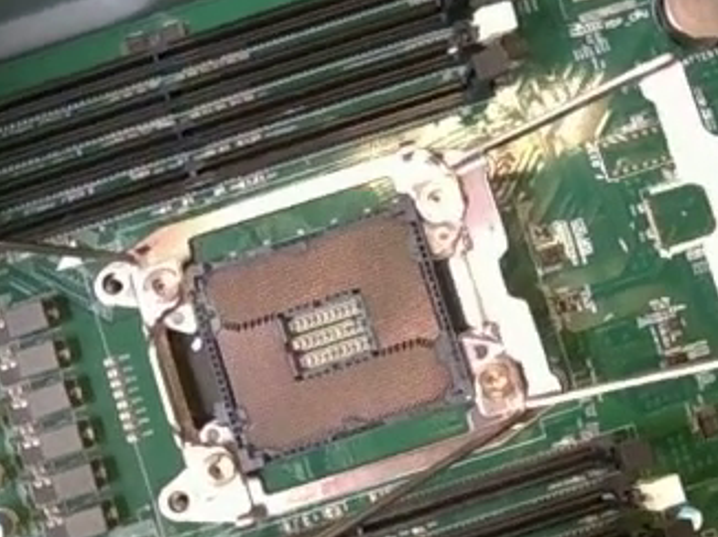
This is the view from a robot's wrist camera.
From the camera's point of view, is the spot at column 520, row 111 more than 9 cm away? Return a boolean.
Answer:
True
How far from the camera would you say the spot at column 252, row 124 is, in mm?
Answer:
That's 217 mm.
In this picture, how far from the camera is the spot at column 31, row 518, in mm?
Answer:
That's 211 mm.
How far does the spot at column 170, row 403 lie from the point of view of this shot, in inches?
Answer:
That's 8.1 in.
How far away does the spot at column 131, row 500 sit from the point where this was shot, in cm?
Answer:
The depth is 21.1 cm.
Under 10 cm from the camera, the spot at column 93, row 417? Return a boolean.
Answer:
False
